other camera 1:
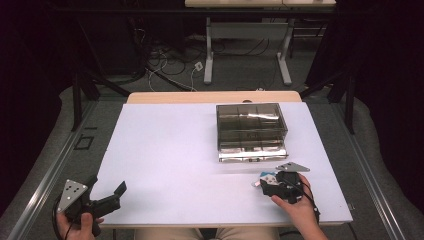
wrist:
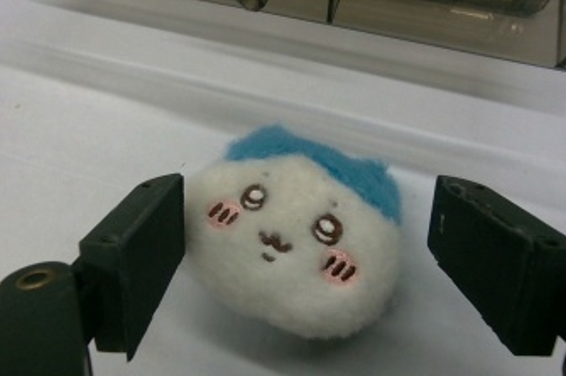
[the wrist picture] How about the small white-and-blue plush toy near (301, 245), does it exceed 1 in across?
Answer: yes
